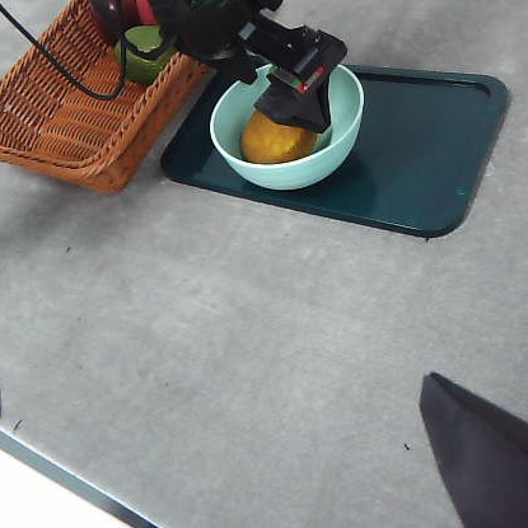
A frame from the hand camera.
(1) Would cropping away the right half of this picture keep the part of the bowl near (346, 110) in view?
Solution: no
(2) If each half of the frame held a separate inventory, which half's inventory, right or left, would contain the bowl near (346, 110)?
Solution: right
